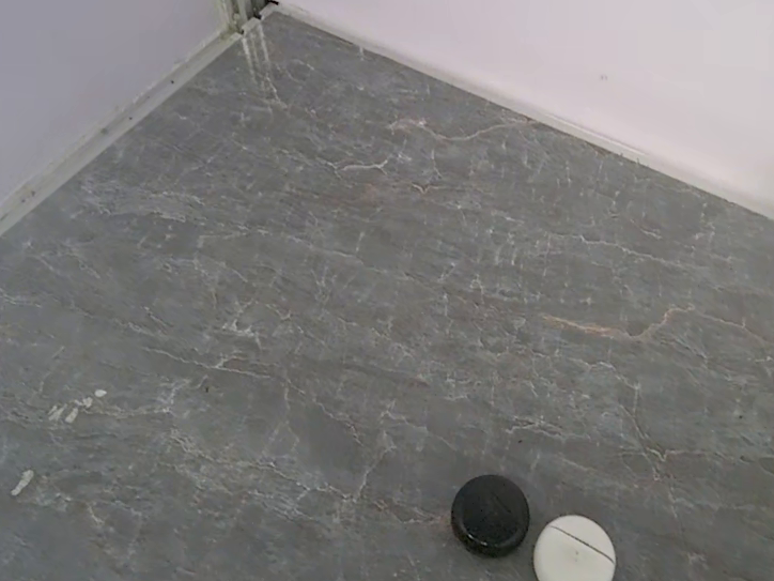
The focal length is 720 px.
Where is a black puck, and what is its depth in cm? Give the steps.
Position in the image: (492, 513)
Edge pixels: (490, 474), (490, 555)
Span in the image = 555 − 474 = 81 px
Actual span ≈ 4.8 cm
Distance = focal length × actual span / span in the image = 720 × 4.8 / 81 = 42.7 cm
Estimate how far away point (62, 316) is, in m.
0.53
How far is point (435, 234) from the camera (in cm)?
59.6
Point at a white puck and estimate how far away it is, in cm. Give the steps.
Position in the image: (577, 553)
Edge pixels: (533, 560), (614, 560)
Span in the image = 614 − 533 = 81 px
Actual span ≈ 4.9 cm
Distance = focal length × actual span / span in the image = 720 × 4.9 / 81 = 43.6 cm
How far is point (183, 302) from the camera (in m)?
0.54
